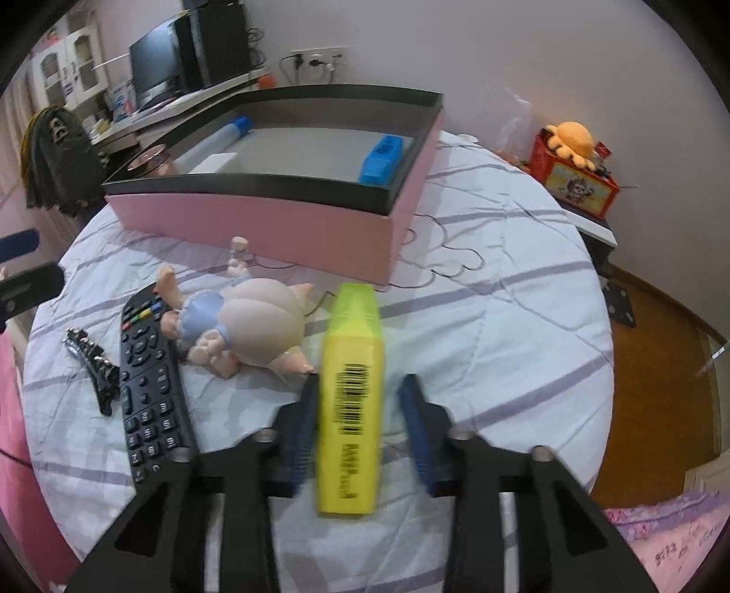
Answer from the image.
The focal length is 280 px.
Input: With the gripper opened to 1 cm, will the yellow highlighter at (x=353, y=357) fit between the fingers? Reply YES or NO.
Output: NO
